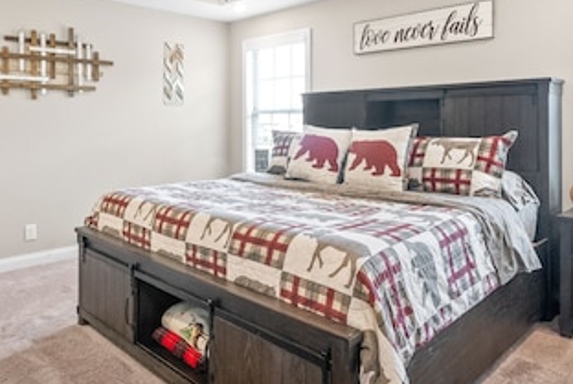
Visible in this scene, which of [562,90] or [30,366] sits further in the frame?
[562,90]

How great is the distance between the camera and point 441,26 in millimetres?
3775

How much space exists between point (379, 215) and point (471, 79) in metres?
1.81

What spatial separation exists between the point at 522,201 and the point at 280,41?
290cm

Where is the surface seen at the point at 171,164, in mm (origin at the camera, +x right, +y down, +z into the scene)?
(-1224, -317, 5206)

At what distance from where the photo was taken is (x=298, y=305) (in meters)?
1.93

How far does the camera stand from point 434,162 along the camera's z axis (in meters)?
3.20

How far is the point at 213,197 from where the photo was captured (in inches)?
114

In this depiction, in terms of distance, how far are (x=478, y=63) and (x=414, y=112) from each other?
60 cm

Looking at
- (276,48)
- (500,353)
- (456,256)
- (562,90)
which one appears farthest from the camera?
(276,48)

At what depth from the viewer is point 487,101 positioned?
3454 mm

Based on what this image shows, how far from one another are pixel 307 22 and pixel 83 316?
128 inches

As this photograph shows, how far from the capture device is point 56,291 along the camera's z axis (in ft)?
12.0

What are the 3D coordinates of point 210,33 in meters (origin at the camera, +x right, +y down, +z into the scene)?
(-0.87, -1.80, 5.35)

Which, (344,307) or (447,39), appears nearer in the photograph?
(344,307)

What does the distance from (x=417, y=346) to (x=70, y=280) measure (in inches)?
114

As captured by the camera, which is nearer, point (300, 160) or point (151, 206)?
point (151, 206)

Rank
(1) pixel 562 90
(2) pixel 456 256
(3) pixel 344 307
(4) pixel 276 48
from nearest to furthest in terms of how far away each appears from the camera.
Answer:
(3) pixel 344 307 < (2) pixel 456 256 < (1) pixel 562 90 < (4) pixel 276 48

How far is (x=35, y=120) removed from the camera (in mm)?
4094

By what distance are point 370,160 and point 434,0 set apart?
1.55 meters

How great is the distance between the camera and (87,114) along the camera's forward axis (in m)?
4.42

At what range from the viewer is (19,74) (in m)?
3.92

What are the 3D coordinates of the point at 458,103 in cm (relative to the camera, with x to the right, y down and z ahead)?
(124, -66, 360)
